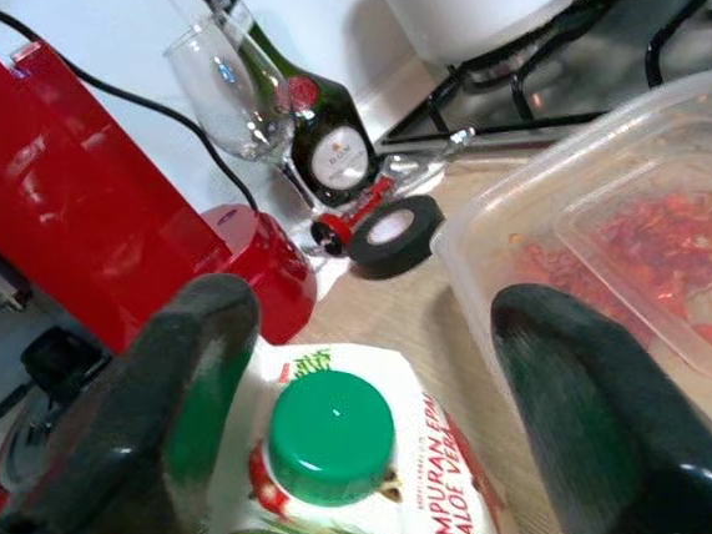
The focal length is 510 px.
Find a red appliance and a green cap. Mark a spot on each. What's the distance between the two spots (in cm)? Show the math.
Red appliance: at (81, 205), depth ≈ 28.3 cm
Green cap: at (333, 434), depth ≈ 10.0 cm
Gap across the image ≈ 15.6 cm
Depth gap = 28.3 - 10.0 = 18.3 cm
Distance = sqrt(gap across the image^2 + depth gap^2) = sqrt(15.6^2 + 18.3^2) = 24.0 cm
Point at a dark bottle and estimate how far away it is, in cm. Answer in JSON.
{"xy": [317, 115], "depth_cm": 44.7}
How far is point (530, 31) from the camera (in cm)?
42.8
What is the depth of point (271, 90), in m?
0.42
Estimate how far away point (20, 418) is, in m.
0.41
